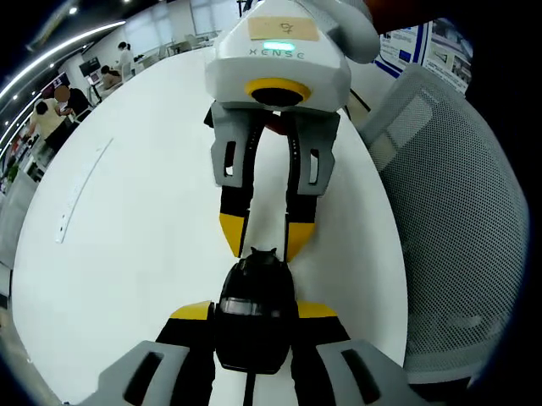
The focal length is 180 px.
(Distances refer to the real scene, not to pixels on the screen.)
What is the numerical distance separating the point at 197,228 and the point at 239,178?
100mm

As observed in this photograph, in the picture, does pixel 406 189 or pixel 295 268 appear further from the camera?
pixel 406 189

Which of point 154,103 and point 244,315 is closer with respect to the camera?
point 244,315

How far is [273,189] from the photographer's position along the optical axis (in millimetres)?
225

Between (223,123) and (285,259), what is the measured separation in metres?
0.129

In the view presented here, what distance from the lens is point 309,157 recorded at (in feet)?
0.404

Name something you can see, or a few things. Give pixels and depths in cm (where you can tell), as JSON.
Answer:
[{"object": "case", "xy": [255, 317], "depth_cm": 8.2}, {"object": "grey mesh chair", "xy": [457, 212]}]

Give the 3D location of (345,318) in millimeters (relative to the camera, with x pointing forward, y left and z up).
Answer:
(149, -86, -107)

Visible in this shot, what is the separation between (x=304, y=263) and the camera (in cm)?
17.9

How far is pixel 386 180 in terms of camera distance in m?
0.247

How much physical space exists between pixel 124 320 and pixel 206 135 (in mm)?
313

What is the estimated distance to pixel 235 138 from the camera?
0.123m

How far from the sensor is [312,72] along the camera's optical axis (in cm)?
4.8

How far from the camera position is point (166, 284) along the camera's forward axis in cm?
17.1

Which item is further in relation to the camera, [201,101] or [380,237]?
[201,101]

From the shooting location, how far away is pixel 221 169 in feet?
0.437

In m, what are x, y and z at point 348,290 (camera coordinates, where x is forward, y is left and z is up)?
(0.163, -0.092, -0.080)

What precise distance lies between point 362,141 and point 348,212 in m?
0.164
